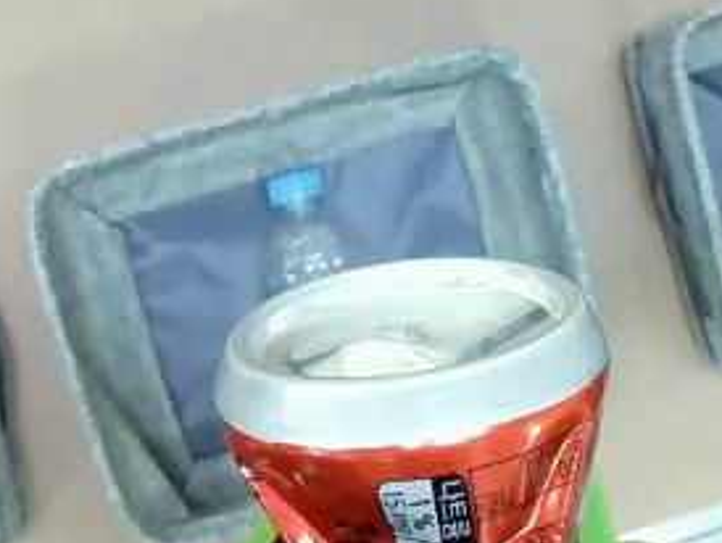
**Question:** I'd like to know which is nearer the camera: the surface at (617, 446) or the surface at (409, 496).
[1] the surface at (617, 446) [2] the surface at (409, 496)
**Answer:** 2

**Question:** Depth check: is the surface at (285, 449) in front of the surface at (138, 533) from the camera's point of view?
[1] Yes [2] No
**Answer:** 1

**Question:** In terms of distance to the camera, which is greater: the surface at (702, 119) or the surface at (573, 401)?
[1] the surface at (573, 401) [2] the surface at (702, 119)
**Answer:** 2

